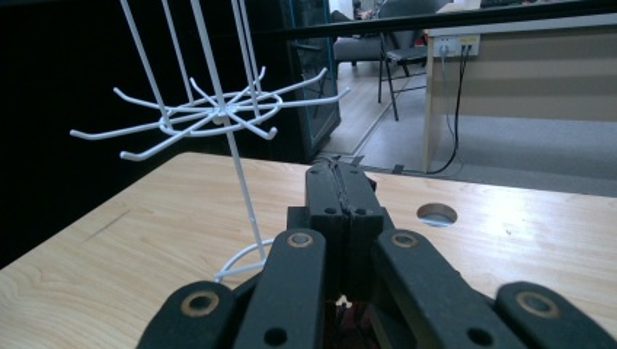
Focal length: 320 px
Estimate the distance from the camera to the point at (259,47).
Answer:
4.8 feet.
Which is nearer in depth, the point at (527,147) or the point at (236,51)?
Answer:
The point at (236,51).
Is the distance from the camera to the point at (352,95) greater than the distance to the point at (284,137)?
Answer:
Yes.
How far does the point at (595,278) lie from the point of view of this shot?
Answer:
1.0 feet.
